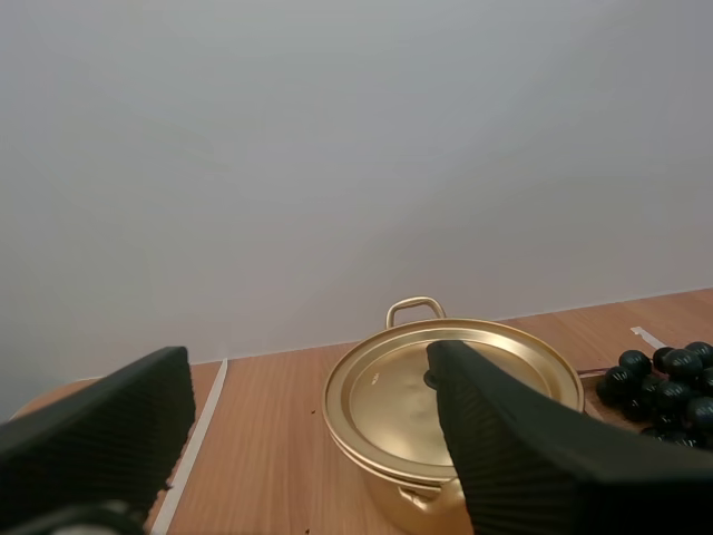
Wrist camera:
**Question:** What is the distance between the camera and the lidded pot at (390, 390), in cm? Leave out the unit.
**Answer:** 29.8

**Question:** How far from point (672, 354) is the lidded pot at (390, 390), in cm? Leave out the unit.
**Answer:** 19.8

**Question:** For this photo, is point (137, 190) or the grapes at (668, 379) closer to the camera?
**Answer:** grapes at (668, 379)

